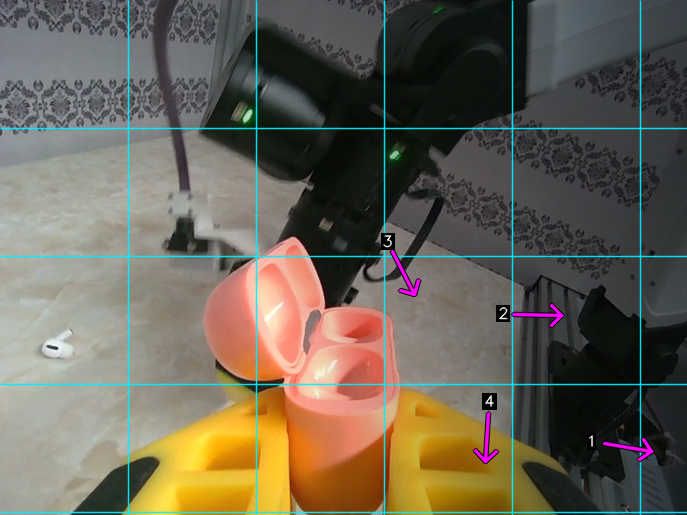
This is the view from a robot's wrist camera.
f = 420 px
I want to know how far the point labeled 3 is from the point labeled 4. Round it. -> 53 cm
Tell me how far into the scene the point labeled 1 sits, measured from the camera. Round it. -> 46 cm
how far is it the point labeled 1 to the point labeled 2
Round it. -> 24 cm
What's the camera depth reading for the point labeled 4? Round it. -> 6 cm
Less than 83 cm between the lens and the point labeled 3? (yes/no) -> yes
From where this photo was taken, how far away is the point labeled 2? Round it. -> 66 cm
